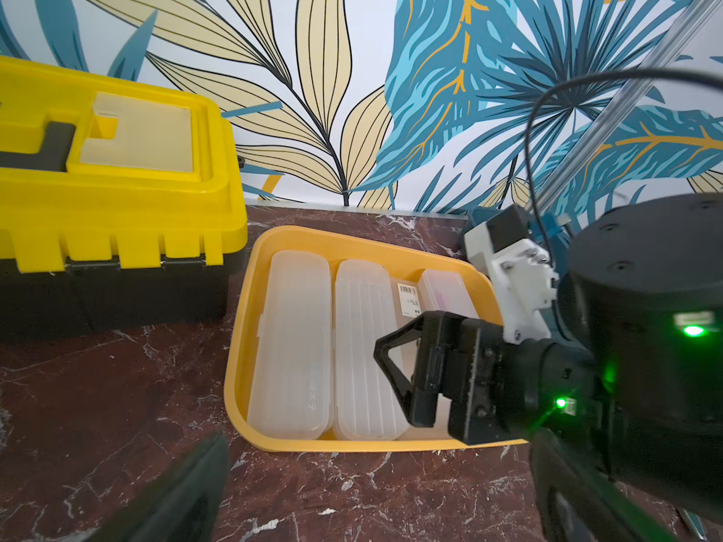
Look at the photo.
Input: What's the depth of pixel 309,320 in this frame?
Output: 35.5 centimetres
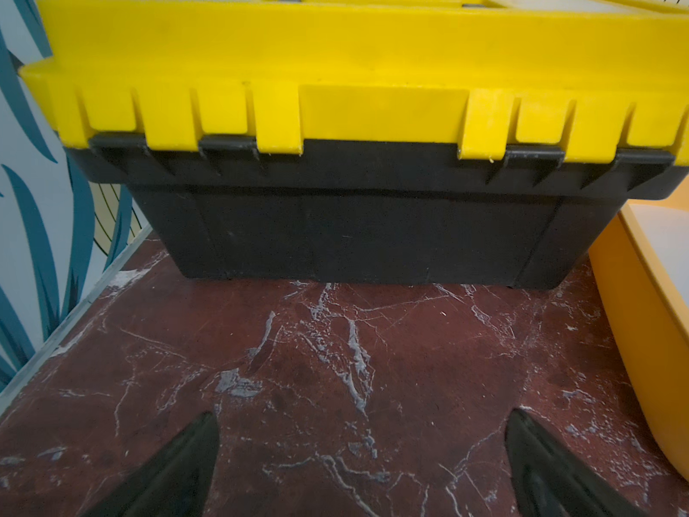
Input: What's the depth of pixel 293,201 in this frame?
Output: 18.4 centimetres
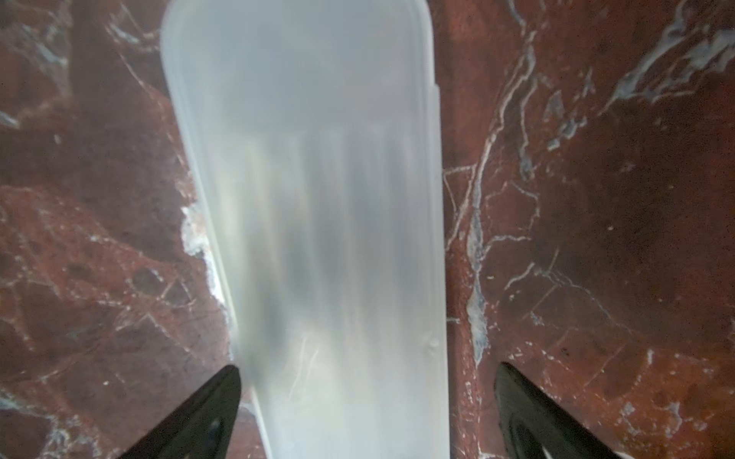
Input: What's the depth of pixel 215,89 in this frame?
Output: 8.5 centimetres
